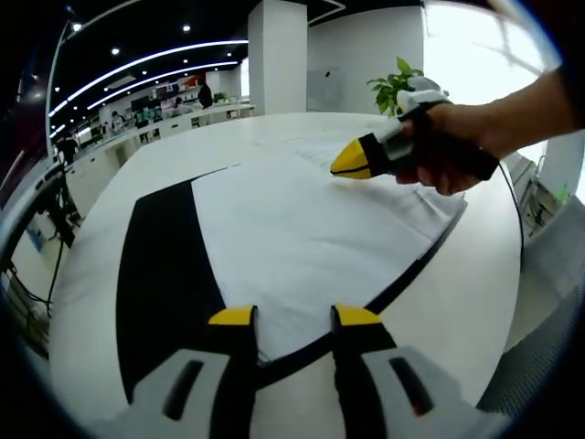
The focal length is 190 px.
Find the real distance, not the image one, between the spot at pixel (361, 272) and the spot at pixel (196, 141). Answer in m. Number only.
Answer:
0.633
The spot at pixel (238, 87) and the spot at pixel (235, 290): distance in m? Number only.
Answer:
7.461
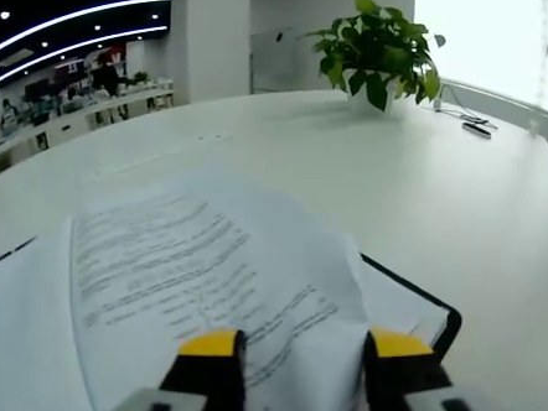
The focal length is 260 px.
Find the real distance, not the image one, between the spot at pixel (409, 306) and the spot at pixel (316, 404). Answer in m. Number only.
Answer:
0.076
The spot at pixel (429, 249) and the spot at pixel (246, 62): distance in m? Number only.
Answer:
3.044
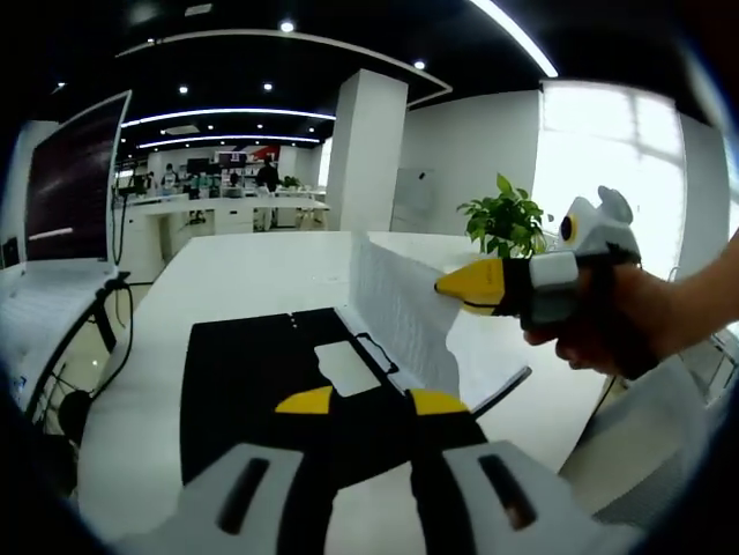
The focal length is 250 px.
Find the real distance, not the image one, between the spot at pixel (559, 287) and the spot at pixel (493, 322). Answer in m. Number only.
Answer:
0.404
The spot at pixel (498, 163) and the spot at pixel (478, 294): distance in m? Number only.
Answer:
2.985
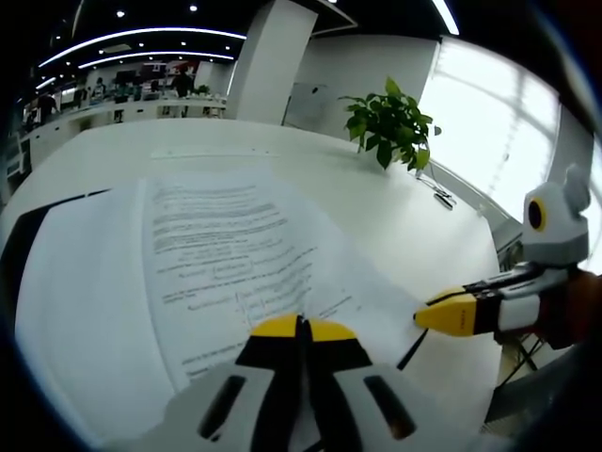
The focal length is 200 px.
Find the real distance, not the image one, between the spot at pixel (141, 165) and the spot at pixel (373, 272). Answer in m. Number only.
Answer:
0.381
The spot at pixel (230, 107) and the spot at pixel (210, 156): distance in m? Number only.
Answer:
2.680
